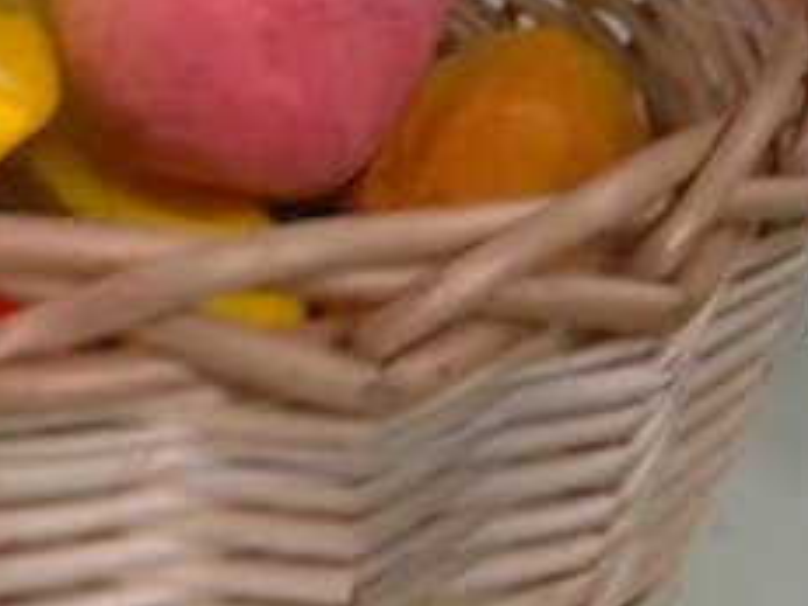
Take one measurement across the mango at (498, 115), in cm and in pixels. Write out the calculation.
Physical size: about 4.0 cm
Edges: (395, 127), (639, 100)
Apparent size = sqrt((639 - 395)^2 + (127 - 100)^2) = 245 px
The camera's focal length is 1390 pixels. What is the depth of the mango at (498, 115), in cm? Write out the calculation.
Distance = focal length * physical size / apparent size = 1390 * 4.0 / 245 = 22.7 cm
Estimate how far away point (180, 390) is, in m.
0.120
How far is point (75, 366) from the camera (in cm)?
11.8
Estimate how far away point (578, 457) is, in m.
0.147
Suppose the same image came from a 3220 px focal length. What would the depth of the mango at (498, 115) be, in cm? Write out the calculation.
Distance = focal length * physical size / apparent size = 3220 * 4.0 / 245 = 52.6 cm
